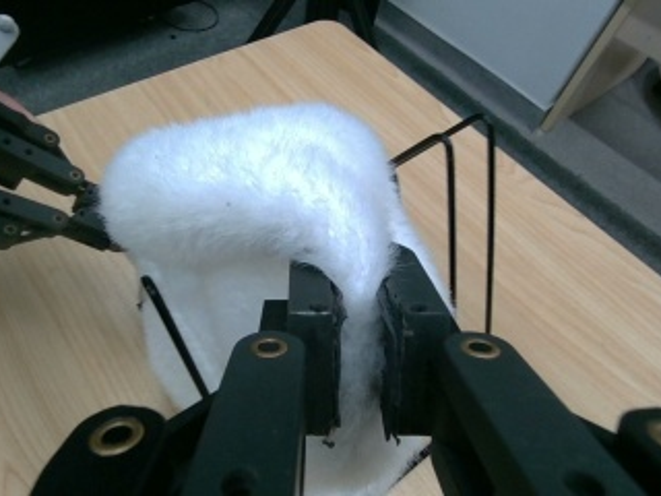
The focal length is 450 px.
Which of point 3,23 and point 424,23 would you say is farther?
point 424,23

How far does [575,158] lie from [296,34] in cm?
115.4

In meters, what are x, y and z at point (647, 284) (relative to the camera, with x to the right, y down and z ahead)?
(0.265, 0.030, 0.385)

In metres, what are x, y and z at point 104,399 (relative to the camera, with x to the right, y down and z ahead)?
(-0.143, 0.096, 0.275)

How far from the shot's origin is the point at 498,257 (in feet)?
1.244

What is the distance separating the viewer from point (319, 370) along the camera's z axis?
8.1 cm

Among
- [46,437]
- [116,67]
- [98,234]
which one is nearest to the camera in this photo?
[98,234]

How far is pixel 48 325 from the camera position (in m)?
0.296

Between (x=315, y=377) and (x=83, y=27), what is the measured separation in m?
1.623

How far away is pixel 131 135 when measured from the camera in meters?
0.402

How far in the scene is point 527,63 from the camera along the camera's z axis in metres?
1.343

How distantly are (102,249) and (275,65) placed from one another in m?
0.321

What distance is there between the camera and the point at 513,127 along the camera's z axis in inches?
55.80

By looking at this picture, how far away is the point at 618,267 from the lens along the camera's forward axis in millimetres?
392

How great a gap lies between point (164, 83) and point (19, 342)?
280 mm

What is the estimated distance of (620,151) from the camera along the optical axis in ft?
4.642

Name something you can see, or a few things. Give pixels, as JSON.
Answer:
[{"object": "rack", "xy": [490, 193]}]

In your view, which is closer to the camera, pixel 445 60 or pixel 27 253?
pixel 27 253
